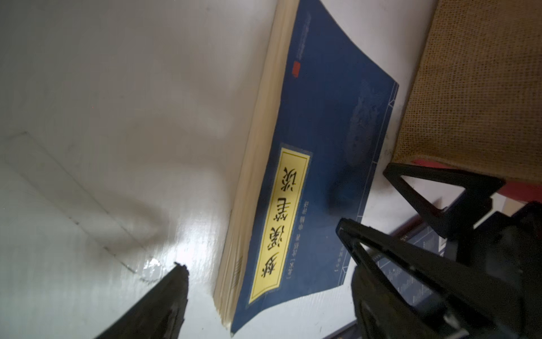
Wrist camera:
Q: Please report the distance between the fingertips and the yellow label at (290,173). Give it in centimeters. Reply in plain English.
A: The yellow label at (290,173) lies roughly 6.4 cm from the fingertips.
